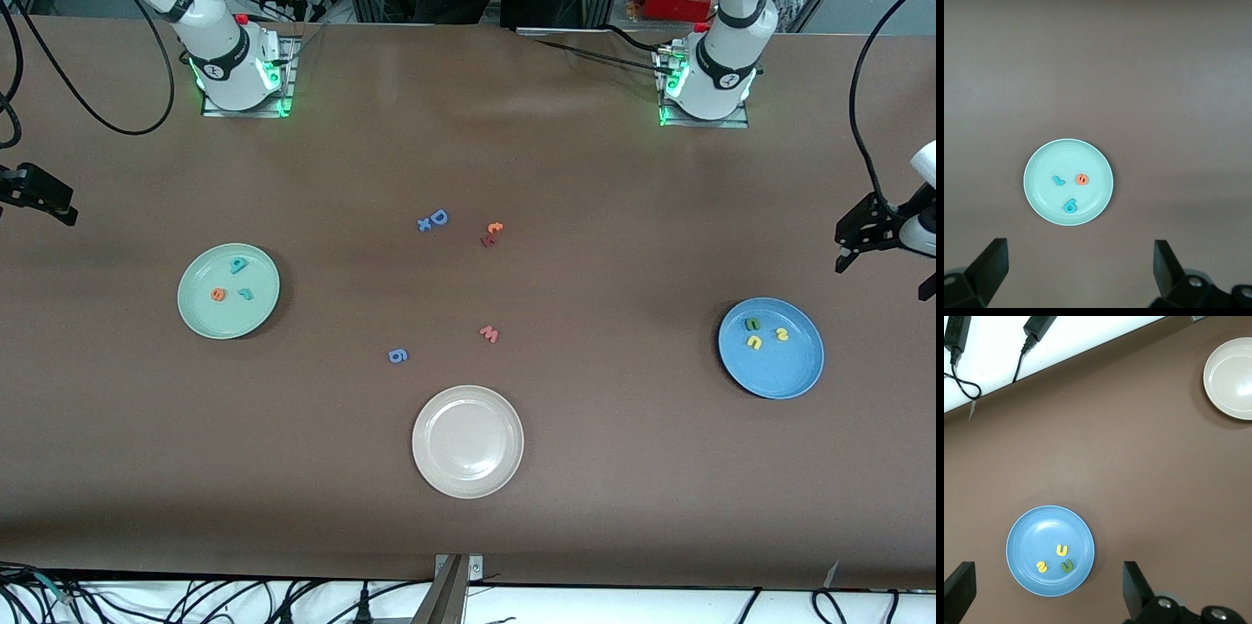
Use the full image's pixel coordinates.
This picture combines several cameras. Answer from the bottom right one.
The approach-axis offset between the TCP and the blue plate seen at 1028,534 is 0.405 m.
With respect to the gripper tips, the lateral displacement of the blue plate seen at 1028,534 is 0.076 m left.
